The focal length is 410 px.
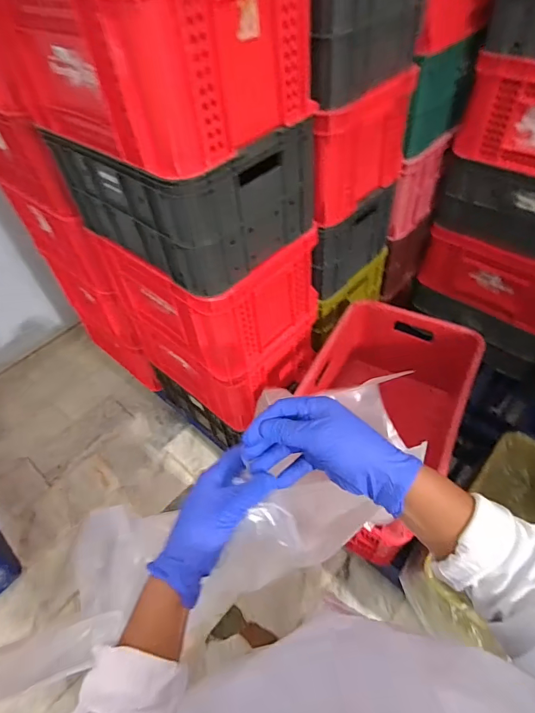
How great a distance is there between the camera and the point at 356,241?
3.581ft

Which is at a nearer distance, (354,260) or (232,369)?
(232,369)

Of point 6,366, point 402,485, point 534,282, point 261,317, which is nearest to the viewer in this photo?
point 402,485

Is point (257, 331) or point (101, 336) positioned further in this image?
point (101, 336)

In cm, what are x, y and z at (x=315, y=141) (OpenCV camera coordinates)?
(9.2, -41.5, 78.5)

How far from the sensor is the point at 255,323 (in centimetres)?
92.8

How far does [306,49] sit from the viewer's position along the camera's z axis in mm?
666

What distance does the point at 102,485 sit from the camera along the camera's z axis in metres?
1.507

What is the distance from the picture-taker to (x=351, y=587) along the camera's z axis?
1235mm

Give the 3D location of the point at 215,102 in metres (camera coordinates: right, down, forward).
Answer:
(-0.076, -0.369, 0.592)

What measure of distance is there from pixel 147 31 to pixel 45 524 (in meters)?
1.464

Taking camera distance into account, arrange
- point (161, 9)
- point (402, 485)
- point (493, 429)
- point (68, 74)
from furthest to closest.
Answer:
point (493, 429)
point (68, 74)
point (161, 9)
point (402, 485)

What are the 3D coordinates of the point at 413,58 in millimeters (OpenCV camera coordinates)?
(319, -651, 890)

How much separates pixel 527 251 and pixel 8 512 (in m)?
1.894

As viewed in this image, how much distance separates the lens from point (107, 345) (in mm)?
1556

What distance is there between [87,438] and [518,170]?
1709 mm

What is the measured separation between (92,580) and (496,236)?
1.358 metres

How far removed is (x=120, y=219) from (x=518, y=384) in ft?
4.707

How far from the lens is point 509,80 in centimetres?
98.9

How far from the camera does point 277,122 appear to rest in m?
0.693

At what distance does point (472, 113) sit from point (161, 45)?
3.041 ft

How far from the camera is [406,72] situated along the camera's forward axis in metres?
0.880

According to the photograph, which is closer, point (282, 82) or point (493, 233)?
point (282, 82)
